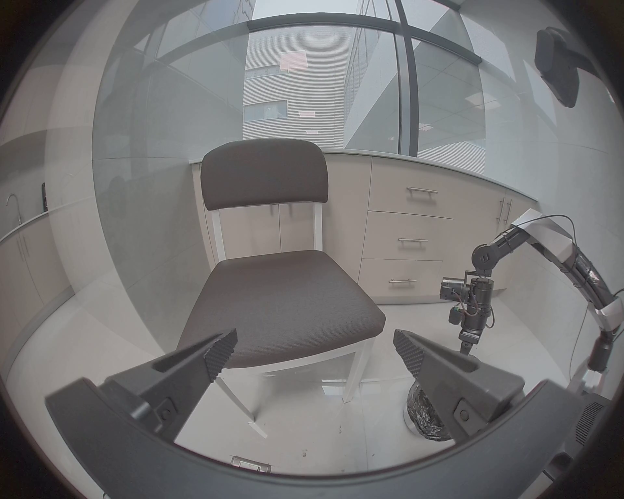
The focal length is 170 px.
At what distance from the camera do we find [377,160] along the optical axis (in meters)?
0.592

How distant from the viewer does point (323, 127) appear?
1.107m

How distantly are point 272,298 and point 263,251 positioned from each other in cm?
50.1

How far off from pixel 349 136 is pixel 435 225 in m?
0.898

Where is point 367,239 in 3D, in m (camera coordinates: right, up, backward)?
(0.249, 0.044, -0.728)

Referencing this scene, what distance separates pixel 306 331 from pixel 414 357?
202 mm

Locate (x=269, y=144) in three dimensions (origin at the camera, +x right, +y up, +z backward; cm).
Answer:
(-12.1, 30.7, -43.2)

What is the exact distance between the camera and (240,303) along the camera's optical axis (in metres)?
0.305

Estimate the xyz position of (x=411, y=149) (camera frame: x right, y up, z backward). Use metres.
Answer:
(0.661, 0.659, -0.906)

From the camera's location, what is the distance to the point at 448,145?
901mm

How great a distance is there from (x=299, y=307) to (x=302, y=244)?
477 mm

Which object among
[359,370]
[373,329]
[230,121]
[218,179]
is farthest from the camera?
[230,121]

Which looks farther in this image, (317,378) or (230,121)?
(230,121)

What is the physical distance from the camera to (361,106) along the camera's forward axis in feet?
3.197

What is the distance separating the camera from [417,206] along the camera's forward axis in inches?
25.47

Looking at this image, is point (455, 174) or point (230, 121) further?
point (230, 121)

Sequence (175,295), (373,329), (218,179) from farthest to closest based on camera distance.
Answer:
(175,295), (218,179), (373,329)

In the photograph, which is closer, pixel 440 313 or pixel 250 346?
pixel 250 346

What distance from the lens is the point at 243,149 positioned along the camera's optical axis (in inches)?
16.34

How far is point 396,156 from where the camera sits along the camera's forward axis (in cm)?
57.1

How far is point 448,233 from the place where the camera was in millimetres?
679

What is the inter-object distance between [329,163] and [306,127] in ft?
2.549

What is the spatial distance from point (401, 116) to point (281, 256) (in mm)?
1276
